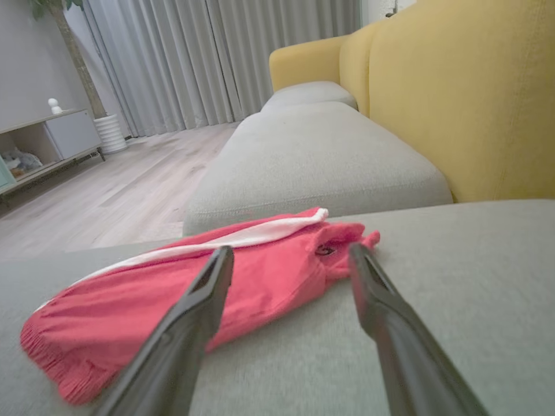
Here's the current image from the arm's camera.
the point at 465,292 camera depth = 0.23 m
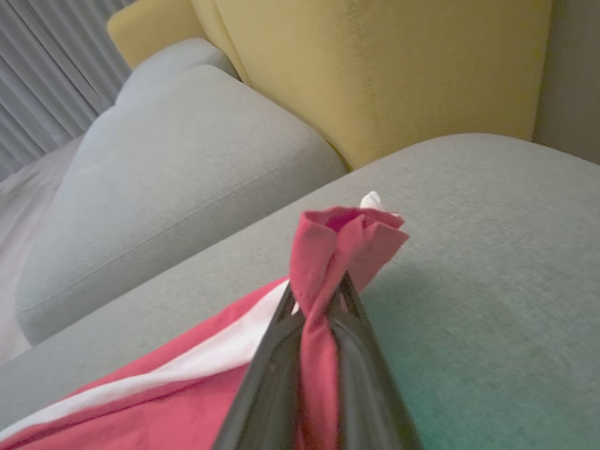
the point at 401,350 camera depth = 0.16 m
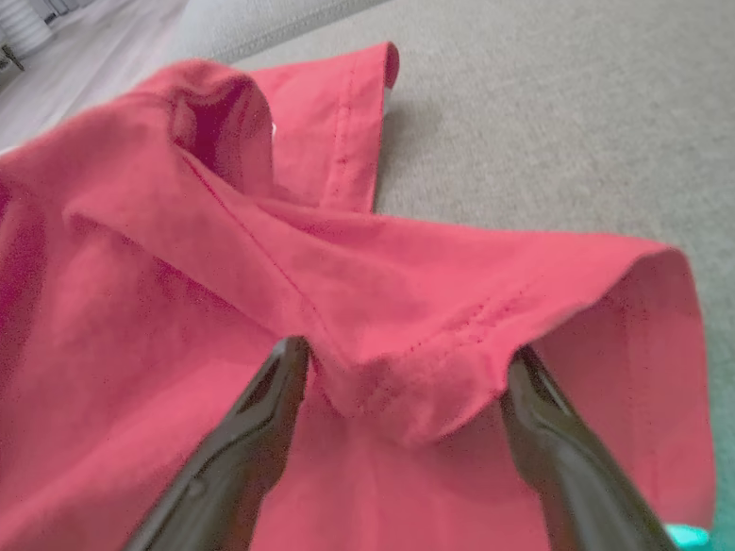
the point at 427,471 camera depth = 0.11 m
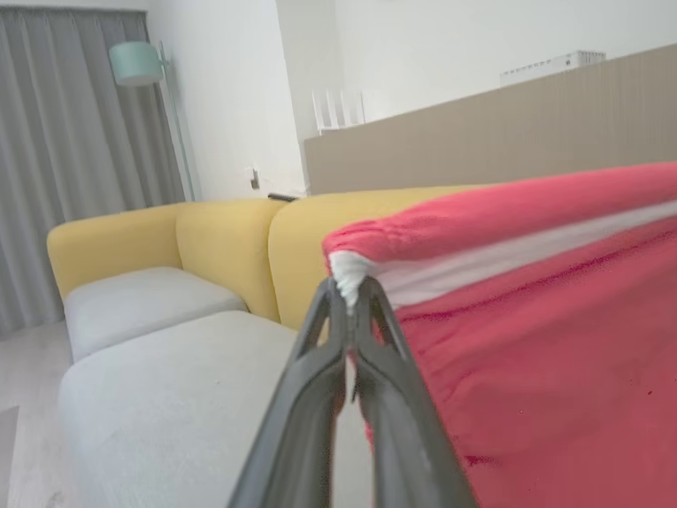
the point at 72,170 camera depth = 2.92 m
